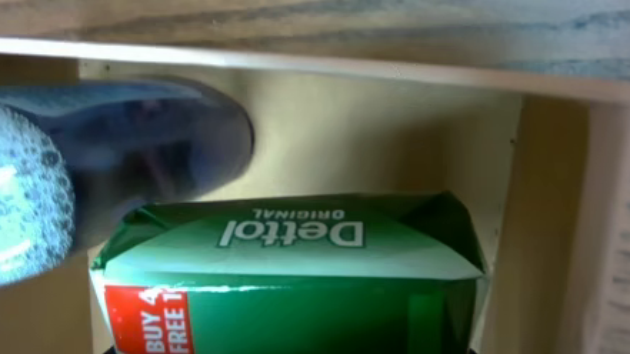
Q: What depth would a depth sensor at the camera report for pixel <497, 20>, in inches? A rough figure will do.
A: 6 inches.
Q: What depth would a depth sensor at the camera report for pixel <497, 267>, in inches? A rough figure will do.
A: 6 inches.
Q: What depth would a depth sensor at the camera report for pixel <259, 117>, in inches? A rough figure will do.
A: 7 inches.
